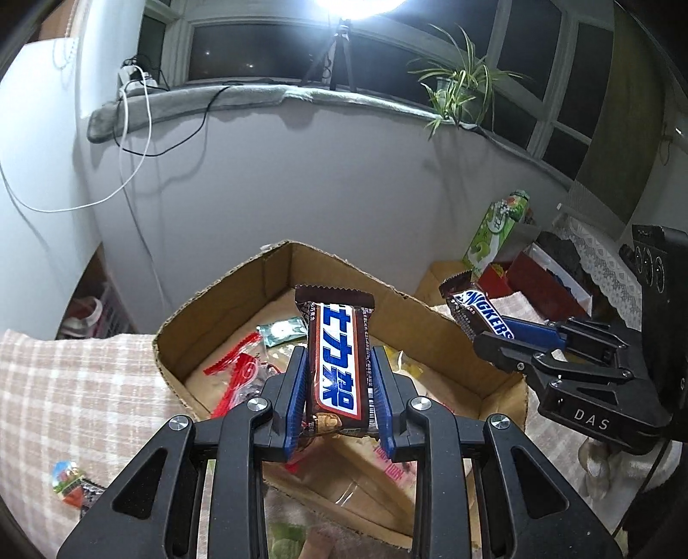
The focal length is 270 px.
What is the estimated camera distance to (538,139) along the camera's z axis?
1.322m

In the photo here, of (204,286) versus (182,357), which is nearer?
(182,357)

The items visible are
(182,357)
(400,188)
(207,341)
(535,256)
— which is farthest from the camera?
(535,256)

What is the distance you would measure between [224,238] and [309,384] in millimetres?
562

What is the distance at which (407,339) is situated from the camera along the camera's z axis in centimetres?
24.0

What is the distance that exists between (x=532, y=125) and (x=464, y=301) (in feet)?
6.829

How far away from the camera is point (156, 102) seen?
312 mm

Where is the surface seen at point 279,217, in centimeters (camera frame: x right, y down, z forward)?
(-13.6, -15.8, 57.8)

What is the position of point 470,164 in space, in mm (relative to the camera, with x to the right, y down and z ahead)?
(352, -328, 598)

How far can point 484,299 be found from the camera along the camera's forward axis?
0.551 ft

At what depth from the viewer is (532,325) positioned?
6.05 inches

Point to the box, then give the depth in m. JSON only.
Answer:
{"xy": [275, 275], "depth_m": 0.256}

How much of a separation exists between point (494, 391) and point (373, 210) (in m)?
0.517

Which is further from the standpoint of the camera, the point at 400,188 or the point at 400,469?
the point at 400,188

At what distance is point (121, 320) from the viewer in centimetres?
59.0

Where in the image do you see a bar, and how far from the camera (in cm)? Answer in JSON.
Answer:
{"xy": [338, 361], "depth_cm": 10.6}

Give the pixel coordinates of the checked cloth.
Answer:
(65, 387)

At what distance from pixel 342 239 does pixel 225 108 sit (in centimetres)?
42.1

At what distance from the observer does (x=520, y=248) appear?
2.353 ft

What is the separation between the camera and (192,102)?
343mm
